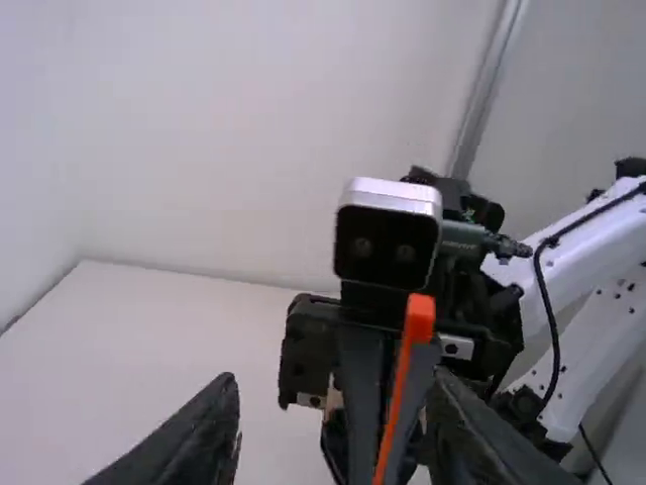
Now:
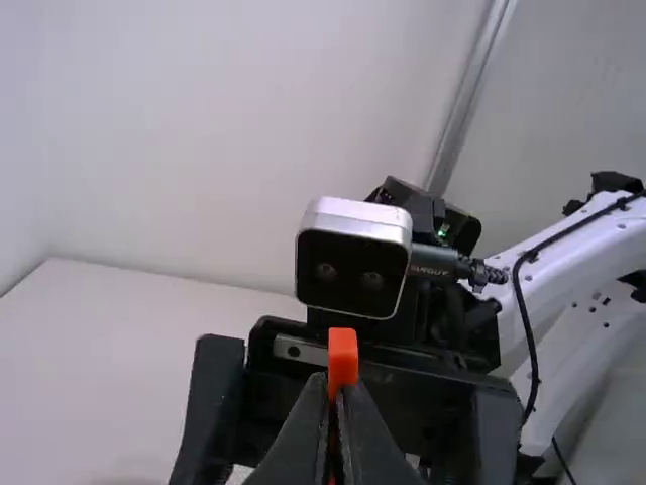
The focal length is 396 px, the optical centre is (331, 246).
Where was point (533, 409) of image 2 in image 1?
[557, 397]
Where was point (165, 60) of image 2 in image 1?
[187, 66]
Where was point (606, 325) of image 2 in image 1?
[631, 311]
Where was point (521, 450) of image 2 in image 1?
[547, 435]
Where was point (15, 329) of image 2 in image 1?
[55, 328]
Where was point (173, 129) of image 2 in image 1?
[195, 133]
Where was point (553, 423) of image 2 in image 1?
[579, 411]
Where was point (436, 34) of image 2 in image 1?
[451, 29]
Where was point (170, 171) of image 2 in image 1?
[193, 173]
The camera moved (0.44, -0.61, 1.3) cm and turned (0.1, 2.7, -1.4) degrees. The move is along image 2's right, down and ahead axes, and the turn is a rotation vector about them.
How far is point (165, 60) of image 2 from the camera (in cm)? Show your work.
Match in image 1: (187, 66)
Lens distortion: small
Corrected for the turn = (187, 66) rotated by (-0.1, -2.7, 1.4) degrees = (170, 60)
Disparity in x = 170 − 165 = 5 px, too small to triangulate
Estimated depth ≈ 73.0 cm
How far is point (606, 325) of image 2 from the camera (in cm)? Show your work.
Match in image 1: (631, 311)
Lens distortion: small
Corrected for the turn = (631, 311) rotated by (-0.1, -2.7, 1.4) degrees = (601, 316)
Disparity in y = 316 − 325 = -9 px, too small to triangulate
Estimated depth ≈ 38.9 cm
